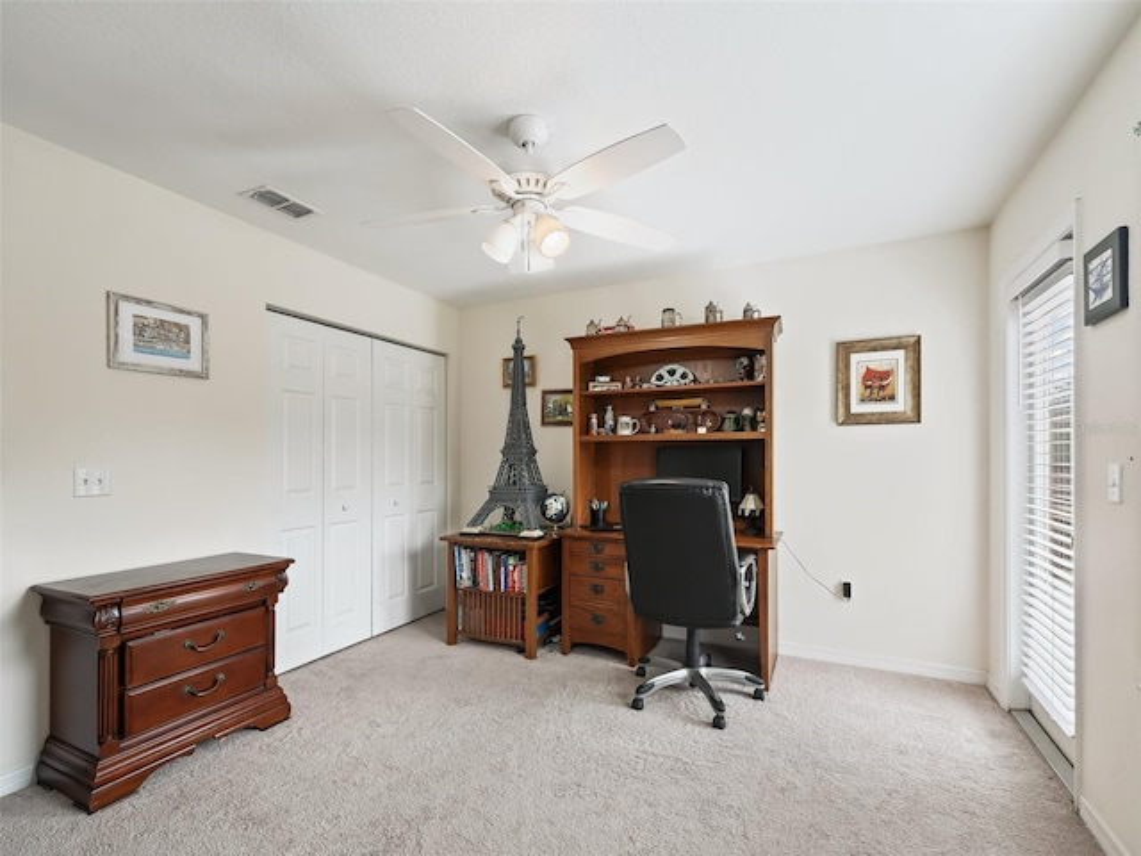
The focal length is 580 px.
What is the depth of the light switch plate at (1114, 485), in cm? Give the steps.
Opposite edges: (1115, 462), (1114, 503)
Physical size: about 12.2 cm
Size in pixels = sqrt((1115 - 1114)^2 + (503 - 462)^2) = 41 px
Distance from the camera = focal length * physical size / size in pixels = 580 * 12.2 / 41 = 172.6 cm
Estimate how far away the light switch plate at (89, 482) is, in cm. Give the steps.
Opposite edges: (73, 482), (110, 482)
Physical size: about 15.3 cm
Size in pixels = 110 - 73 = 37 px
Distance from the camera = focal length * physical size / size in pixels = 580 * 15.3 / 37 = 239.8 cm
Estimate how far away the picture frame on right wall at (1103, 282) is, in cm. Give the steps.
Opposite edges: (1126, 226), (1084, 325)
Physical size: about 32.7 cm
Size in pixels = sqrt((1126 - 1084)^2 + (325 - 226)^2) = 108 px
Distance from the camera = focal length * physical size / size in pixels = 580 * 32.7 / 108 = 175.6 cm
